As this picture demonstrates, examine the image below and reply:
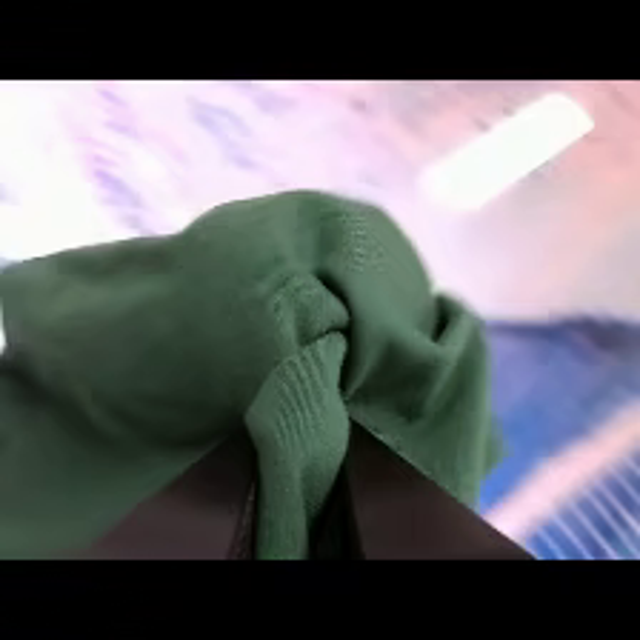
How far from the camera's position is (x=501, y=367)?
56.9cm

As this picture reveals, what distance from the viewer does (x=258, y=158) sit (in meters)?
0.55

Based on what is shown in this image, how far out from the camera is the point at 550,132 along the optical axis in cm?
68.0

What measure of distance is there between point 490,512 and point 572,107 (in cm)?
43.4

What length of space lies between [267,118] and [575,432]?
367 mm

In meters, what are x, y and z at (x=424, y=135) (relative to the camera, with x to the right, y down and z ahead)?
(0.114, -0.177, 0.622)

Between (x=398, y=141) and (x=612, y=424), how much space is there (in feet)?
1.01

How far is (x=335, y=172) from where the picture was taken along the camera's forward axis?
57.3 cm

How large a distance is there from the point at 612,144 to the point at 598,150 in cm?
2.3

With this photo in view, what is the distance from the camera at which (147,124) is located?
0.52m

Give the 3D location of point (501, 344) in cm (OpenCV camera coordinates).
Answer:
(17.0, 1.1, 57.6)

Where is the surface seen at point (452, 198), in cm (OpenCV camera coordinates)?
(13.7, -11.8, 60.9)

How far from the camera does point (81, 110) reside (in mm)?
504

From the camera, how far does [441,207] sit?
601 mm

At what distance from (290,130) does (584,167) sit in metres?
0.31

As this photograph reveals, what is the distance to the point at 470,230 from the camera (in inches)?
23.83

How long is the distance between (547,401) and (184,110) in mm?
379

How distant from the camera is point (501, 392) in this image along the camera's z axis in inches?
22.04
